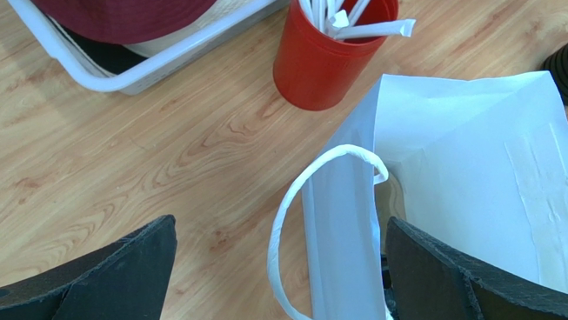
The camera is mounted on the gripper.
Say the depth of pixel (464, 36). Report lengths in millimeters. approx. 580 millimeters
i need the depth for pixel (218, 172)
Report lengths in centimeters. approx. 46.0 centimeters
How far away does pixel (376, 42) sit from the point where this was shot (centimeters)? approx. 37.1 centimeters
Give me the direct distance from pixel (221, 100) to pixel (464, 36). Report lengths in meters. approx. 0.383 meters
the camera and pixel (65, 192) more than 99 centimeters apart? no
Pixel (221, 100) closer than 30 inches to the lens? yes
